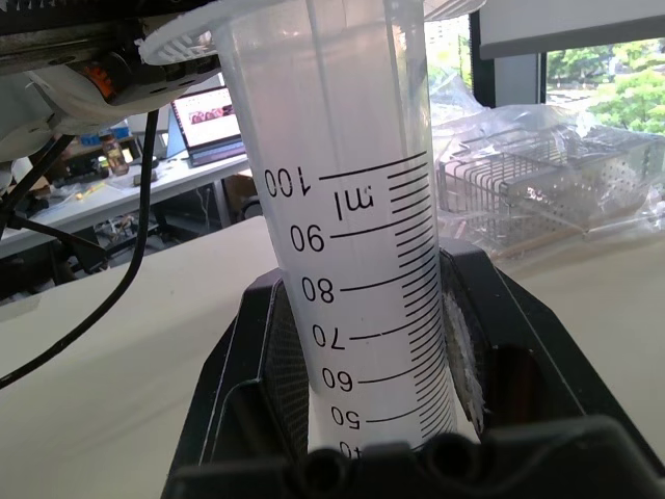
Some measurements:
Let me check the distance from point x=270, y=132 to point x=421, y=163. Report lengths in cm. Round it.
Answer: 3 cm.
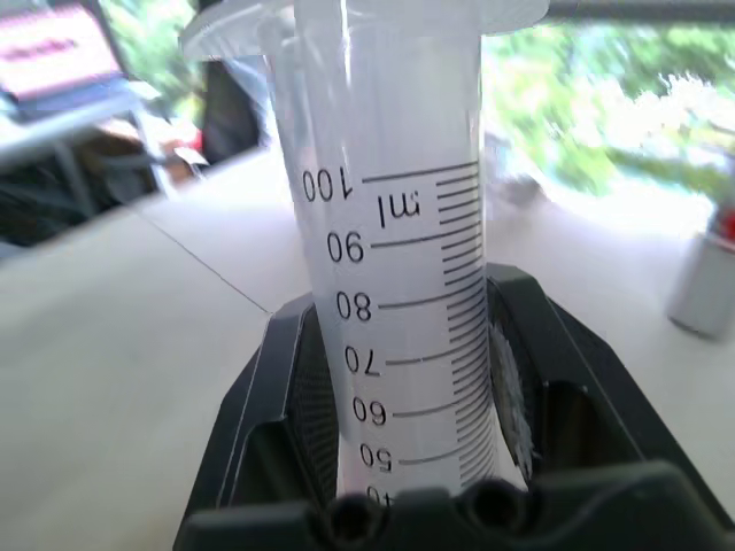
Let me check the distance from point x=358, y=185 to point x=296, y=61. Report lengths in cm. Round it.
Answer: 2 cm.
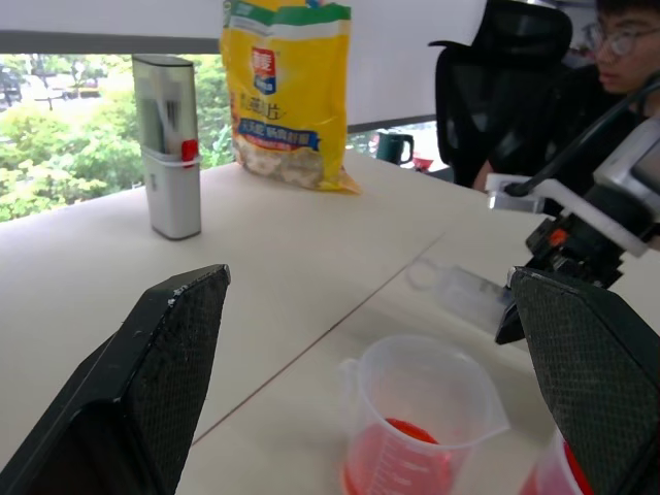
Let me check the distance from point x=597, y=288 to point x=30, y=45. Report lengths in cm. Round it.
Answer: 75 cm.
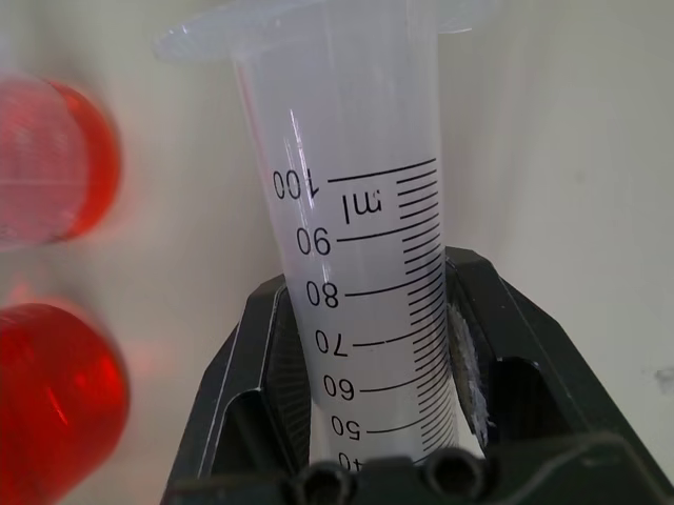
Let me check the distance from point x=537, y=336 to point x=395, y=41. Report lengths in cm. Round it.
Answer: 5 cm.
